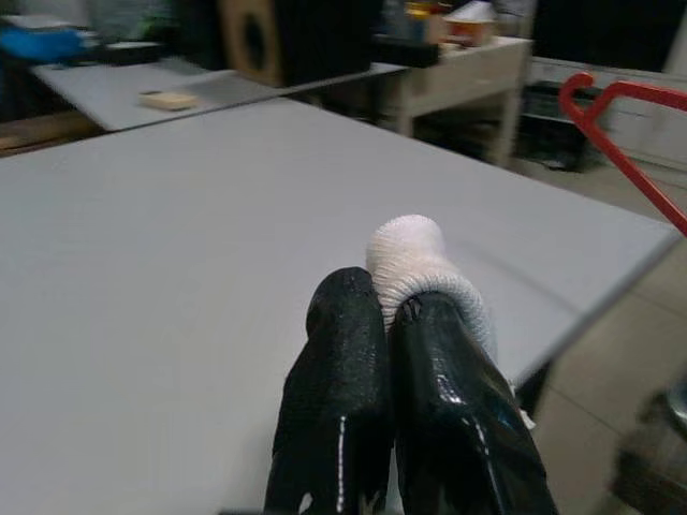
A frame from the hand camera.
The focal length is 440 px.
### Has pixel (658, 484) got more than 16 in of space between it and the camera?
yes

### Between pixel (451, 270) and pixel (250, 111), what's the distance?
79.3 cm

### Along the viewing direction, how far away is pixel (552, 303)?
33.9 cm

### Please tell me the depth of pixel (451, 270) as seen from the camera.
8.3 cm

